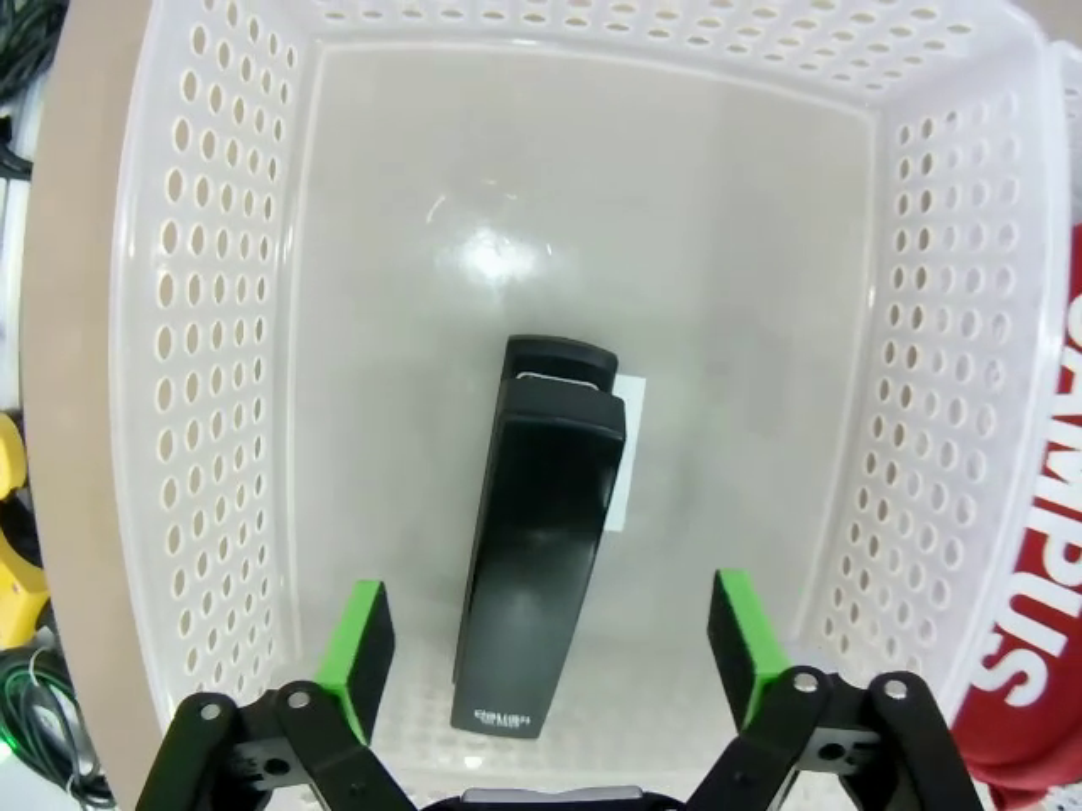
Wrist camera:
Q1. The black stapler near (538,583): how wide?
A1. Roughly 2.9 centimeters.

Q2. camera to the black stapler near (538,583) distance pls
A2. Somewhere near 14.8 centimeters.

